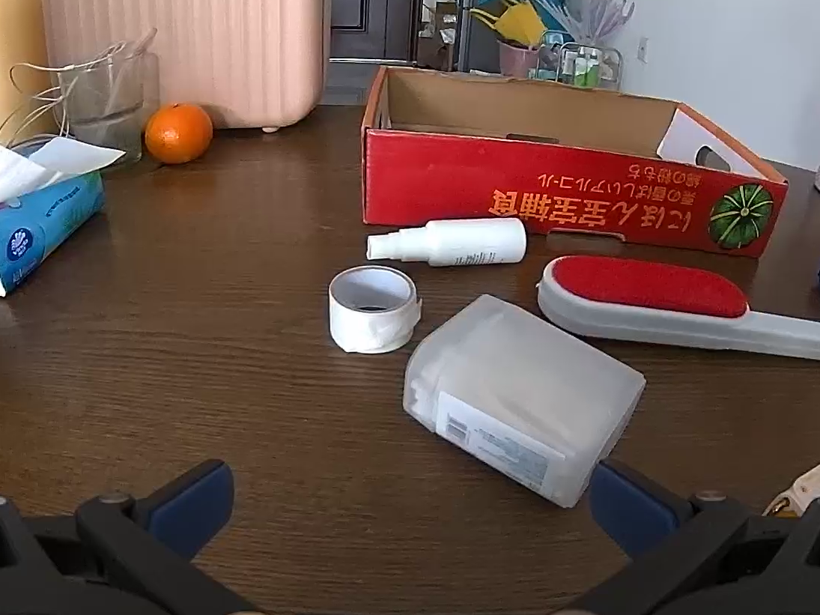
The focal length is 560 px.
From the image, the width of the frosted plastic box located at (521, 395) is estimated at 8.7 cm.
Of the thermos located at (1, 14) and the frosted plastic box located at (521, 395), the camera is closer to the frosted plastic box.
As the crow flies, the frosted plastic box located at (521, 395) to the pink case located at (191, 14) is 47.4 cm.
In this image, the depth of the tissue pack located at (4, 231) is roughly 28.4 cm.
Relative to the camera, the open red cardboard box located at (566, 195) sits at a depth of 36.6 cm.
